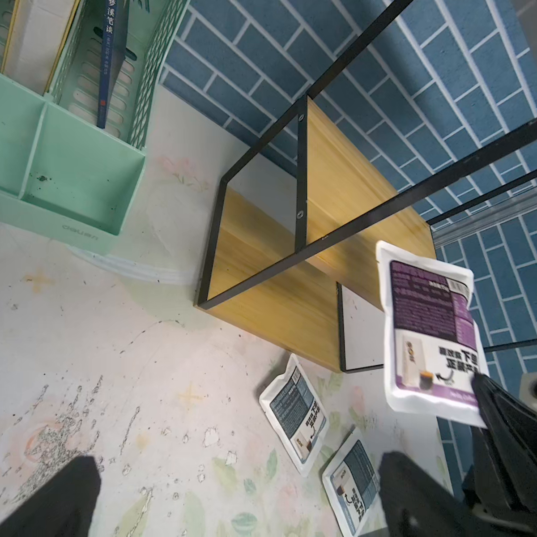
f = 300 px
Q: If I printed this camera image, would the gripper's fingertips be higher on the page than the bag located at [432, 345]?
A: no
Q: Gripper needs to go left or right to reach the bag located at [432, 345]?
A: right
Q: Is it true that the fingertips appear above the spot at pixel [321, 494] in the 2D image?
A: yes
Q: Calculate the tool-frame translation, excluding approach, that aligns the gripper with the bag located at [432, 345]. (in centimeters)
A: right 15.1, down 5.4
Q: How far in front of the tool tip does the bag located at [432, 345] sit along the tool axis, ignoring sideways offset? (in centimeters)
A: 12.5
